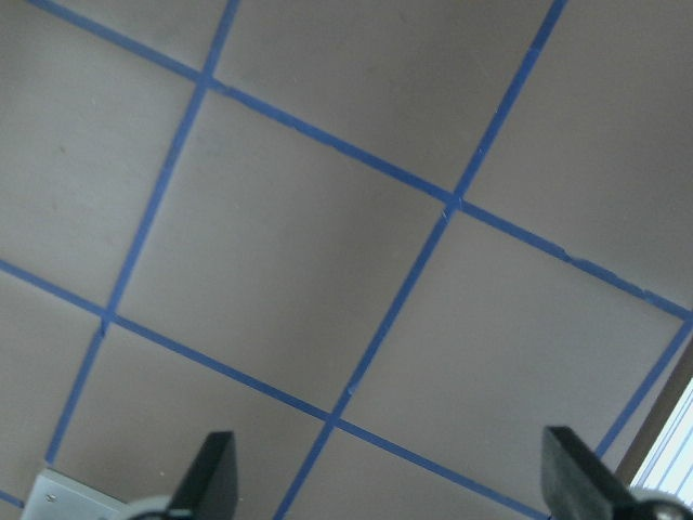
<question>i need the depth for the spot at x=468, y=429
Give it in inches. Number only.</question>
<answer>18.3</answer>
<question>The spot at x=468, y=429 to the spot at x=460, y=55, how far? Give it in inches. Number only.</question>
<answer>12.8</answer>
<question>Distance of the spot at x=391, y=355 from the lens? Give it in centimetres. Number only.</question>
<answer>45.5</answer>
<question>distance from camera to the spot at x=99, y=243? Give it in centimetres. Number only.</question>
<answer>45.4</answer>
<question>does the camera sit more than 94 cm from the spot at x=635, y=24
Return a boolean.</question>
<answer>false</answer>
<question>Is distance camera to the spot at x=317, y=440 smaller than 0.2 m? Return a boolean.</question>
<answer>false</answer>
